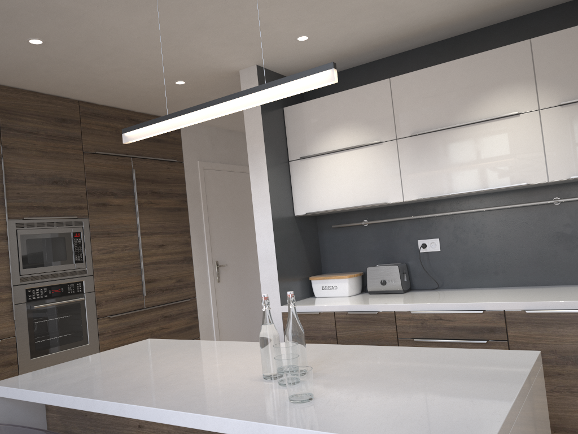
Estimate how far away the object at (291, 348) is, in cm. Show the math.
Edge pixels: (288, 292), (312, 399)
True size: about 32.6 cm
Size in the image = sqrt((312 - 288)^2 + (399 - 292)^2) = 110 px
Focal length: about 500 px
Distance from the camera = focal length * true size / size in the image = 500 * 32.6 / 110 = 148.2 cm
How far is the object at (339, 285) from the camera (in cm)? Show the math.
Edge pixels: (311, 286), (362, 283)
True size: about 36.7 cm
Size in the image = sqrt((362 - 311)^2 + (286 - 283)^2) = 51 px
Distance from the camera = focal length * true size / size in the image = 500 * 36.7 / 51 = 359.8 cm
